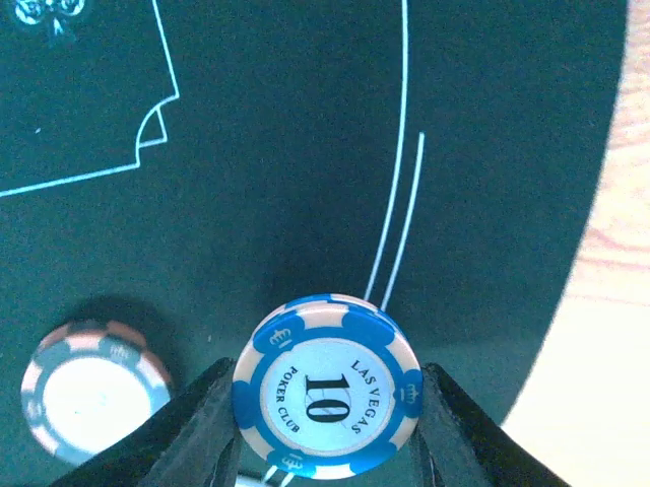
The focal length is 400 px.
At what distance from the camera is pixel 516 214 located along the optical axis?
3.97 inches

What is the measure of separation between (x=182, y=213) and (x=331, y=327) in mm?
52

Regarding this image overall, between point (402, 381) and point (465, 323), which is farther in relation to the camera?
point (465, 323)

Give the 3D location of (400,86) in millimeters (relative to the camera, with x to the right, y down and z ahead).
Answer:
(18, -37, 95)

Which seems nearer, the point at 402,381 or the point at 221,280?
the point at 402,381

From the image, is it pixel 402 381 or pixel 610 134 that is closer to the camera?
pixel 402 381

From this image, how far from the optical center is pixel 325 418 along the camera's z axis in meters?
0.077

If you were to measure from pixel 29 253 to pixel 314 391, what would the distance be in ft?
0.280

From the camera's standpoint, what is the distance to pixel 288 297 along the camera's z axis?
0.348ft

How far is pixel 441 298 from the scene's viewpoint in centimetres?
10.6

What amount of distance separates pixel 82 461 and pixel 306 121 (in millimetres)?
107

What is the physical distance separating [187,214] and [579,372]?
4.58 inches

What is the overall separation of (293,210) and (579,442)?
0.108m

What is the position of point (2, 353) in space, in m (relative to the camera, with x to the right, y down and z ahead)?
(-0.091, 0.031, 0.111)

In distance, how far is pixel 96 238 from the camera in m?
0.104

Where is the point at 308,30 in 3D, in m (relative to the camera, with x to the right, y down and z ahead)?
(-0.004, -0.050, 0.092)

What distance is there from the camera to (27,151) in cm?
9.9

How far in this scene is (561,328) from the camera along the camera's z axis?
10.8 centimetres

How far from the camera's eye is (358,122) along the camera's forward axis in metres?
0.097

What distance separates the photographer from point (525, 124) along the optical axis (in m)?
0.096

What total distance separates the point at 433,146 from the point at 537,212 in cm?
3.2
